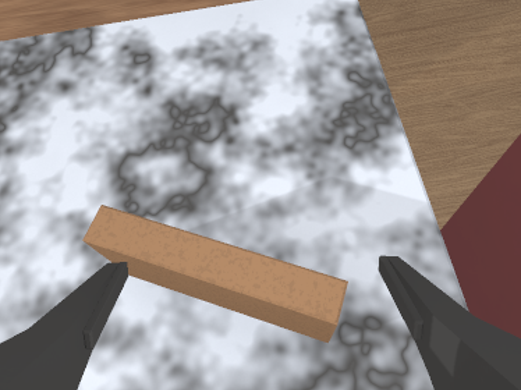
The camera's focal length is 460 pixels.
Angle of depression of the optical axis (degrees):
67
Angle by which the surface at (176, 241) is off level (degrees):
0
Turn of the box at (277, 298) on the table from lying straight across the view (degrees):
19
